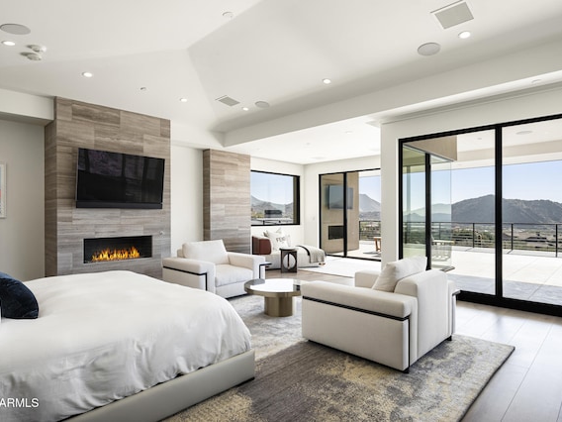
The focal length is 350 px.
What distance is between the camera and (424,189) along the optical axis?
17.8 ft

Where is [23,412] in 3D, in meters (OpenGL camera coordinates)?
(-1.18, -0.92, -1.61)

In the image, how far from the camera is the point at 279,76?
4.93 meters

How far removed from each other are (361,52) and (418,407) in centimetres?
370

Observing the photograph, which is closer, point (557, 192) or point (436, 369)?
point (436, 369)

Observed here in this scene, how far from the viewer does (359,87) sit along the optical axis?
493 centimetres

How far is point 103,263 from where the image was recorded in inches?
218

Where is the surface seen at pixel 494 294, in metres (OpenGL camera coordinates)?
(2.89, -1.13, -4.69)

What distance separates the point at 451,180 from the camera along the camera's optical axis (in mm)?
5208

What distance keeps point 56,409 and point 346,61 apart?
4350 mm

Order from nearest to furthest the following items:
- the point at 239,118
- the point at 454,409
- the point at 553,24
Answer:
the point at 454,409, the point at 553,24, the point at 239,118

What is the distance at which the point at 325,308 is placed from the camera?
3.15 meters

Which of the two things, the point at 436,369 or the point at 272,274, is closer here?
the point at 436,369

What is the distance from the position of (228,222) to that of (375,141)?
3.55m

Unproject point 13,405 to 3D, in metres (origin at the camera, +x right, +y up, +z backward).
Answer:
(-1.21, -0.88, -1.58)

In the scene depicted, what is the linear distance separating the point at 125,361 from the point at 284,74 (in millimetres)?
4108

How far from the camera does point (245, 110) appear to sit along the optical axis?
6150 mm

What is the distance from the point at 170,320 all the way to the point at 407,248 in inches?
170

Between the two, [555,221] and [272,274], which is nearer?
[555,221]

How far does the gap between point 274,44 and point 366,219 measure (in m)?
6.93

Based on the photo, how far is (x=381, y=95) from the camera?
4921 mm

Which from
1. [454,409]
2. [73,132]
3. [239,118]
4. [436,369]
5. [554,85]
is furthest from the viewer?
[239,118]

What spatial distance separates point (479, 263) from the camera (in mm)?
4949
